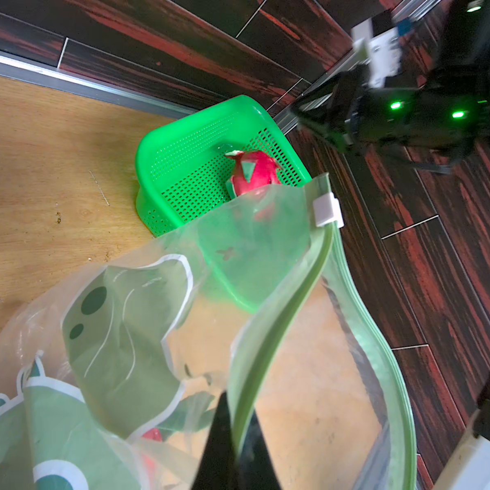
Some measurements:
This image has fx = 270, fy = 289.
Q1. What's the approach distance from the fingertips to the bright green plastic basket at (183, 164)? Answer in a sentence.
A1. Measured along the approach axis, the fingertips are short of the bright green plastic basket by 16.0 in.

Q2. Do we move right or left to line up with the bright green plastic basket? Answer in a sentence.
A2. To grasp the bright green plastic basket, the jaws have to slide left.

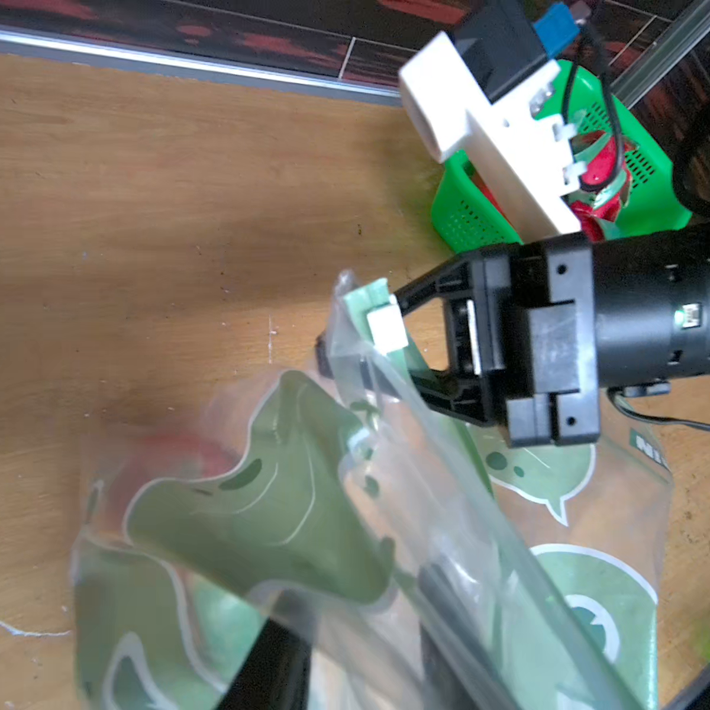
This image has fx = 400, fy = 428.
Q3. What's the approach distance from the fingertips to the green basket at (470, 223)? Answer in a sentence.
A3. Measured along the approach axis, the fingertips are short of the green basket by 14.7 in.

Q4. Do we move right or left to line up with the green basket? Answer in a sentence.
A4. To grasp the green basket, the jaws have to slide right.

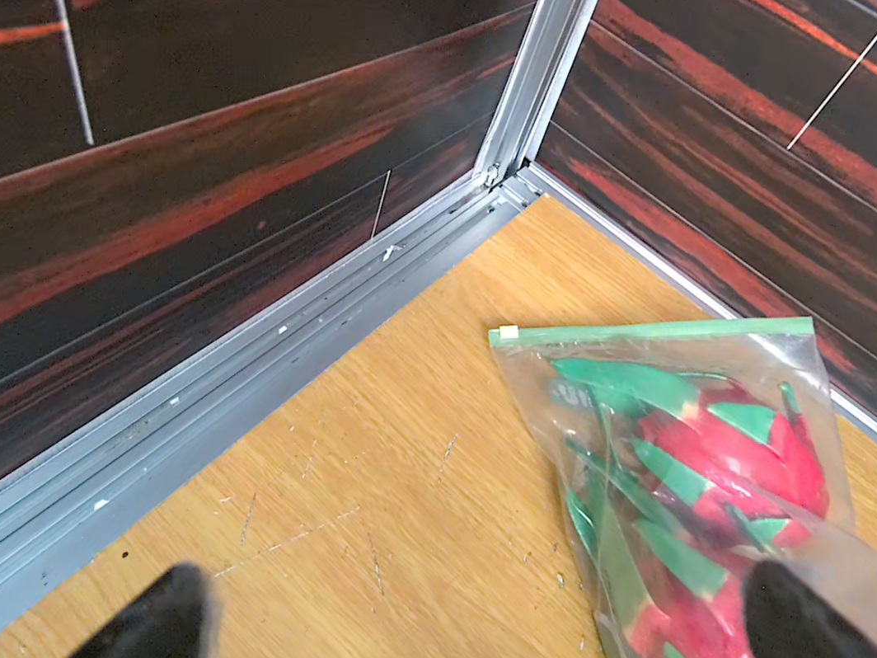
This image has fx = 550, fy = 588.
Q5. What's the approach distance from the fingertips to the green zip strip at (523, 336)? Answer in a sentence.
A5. Measured along the approach axis, the fingertips are short of the green zip strip at (523, 336) by 11.7 in.

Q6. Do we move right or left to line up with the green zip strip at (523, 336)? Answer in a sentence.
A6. To grasp the green zip strip at (523, 336), the jaws have to slide right.

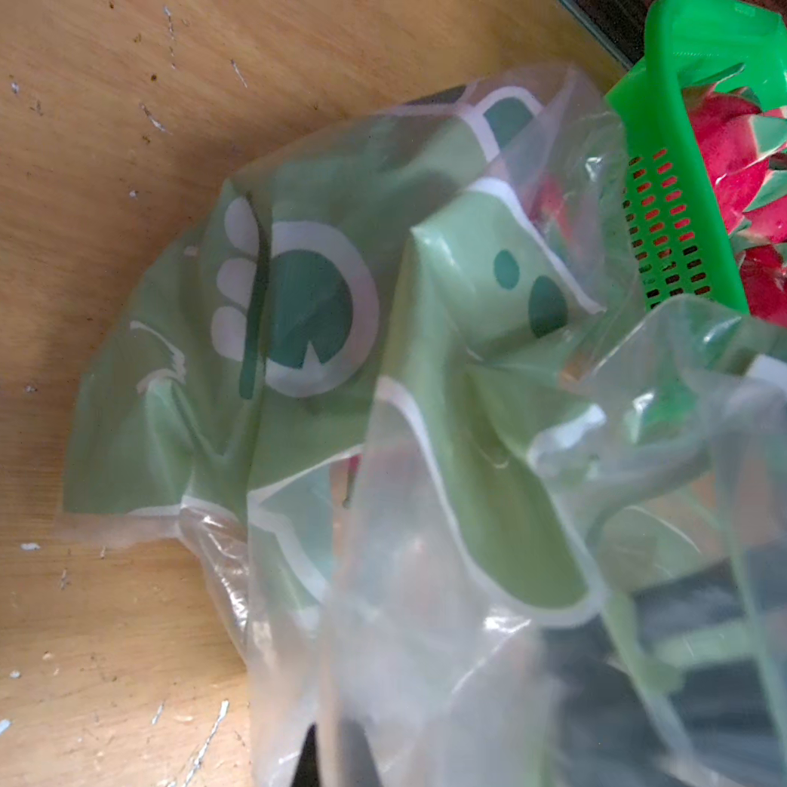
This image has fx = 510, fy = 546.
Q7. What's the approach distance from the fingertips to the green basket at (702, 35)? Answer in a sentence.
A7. Measured along the approach axis, the fingertips are short of the green basket by 12.9 in.

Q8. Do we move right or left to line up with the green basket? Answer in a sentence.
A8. To grasp the green basket, the jaws have to slide right.

